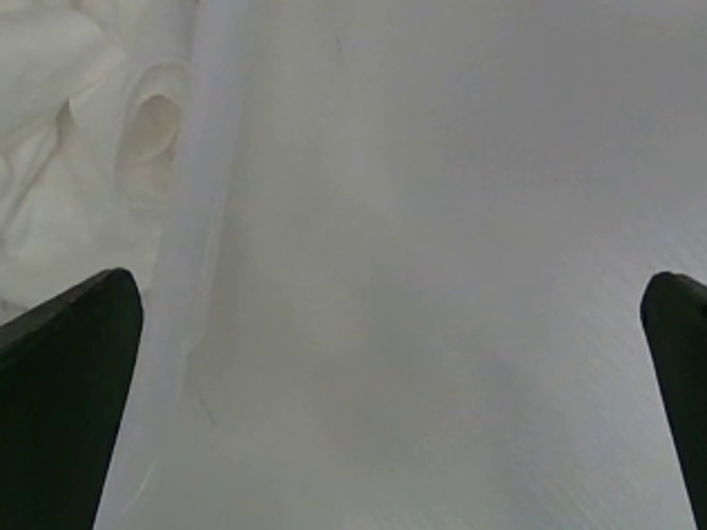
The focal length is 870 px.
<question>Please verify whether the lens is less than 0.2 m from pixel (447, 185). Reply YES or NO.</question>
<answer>NO.</answer>
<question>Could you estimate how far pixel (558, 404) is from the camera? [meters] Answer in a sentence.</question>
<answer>It's about 0.318 m away.</answer>
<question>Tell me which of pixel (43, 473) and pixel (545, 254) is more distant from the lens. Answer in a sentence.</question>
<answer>Pixel (545, 254) is the farther one.</answer>
